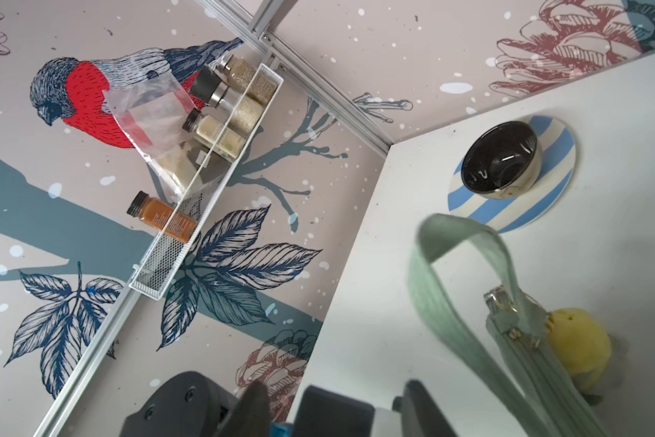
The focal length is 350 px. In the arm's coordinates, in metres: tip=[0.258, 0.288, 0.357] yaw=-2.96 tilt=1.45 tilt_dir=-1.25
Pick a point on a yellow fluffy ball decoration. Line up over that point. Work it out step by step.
Yellow fluffy ball decoration: at (579, 343)
Where the gripper would land: below the picture
Error right in the picture ≈ 0.012 m
Error up in the picture ≈ 0.128 m
Picture right, in the arm's axes = (cos(yaw), sin(yaw)) = (cos(-2.96), sin(-2.96)) = (-0.984, -0.181)
Picture up, in the arm's axes = (-sin(yaw), cos(yaw)) = (0.181, -0.984)
Move = error right × picture right + error up × picture up = 0.012 × (-0.984, -0.181) + 0.128 × (0.181, -0.984) = (0.011, -0.128) m
New position = tip + move = (0.258, 0.288) + (0.011, -0.128) = (0.269, 0.160) m
Distance to move = √(0.011² + (-0.128)²) = 0.128 m
Already lined up (within 0.02 m)? 0.128 ≥ 0.02, so no
